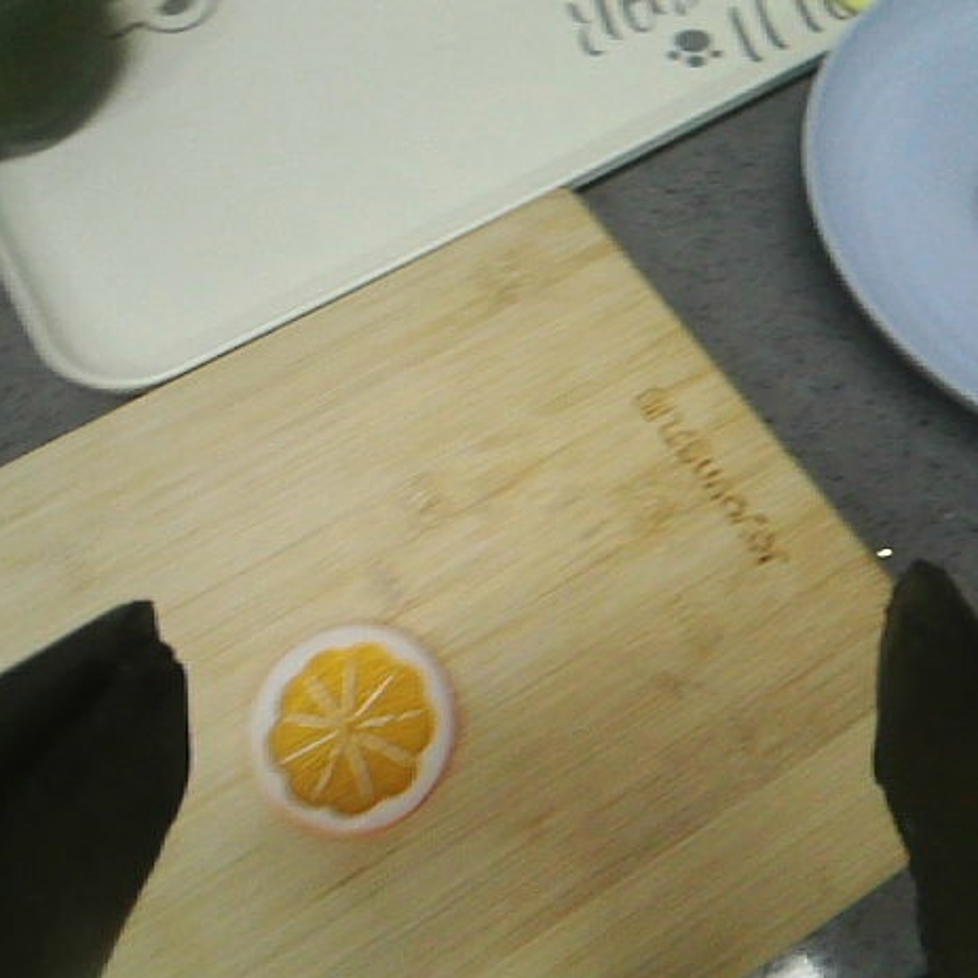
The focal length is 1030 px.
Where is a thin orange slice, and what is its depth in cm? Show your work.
Position in the image: (351, 723)
Edges: (353, 626), (353, 833)
Size in pixels = 833 − 626 = 207 px
Real size ≈ 5.6 cm
Distance = focal length × real size ÷ size in pixels = 1030 × 5.6 ÷ 207 = 27.9 cm
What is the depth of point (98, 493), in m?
0.325
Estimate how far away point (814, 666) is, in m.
0.298
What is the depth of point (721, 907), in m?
0.273
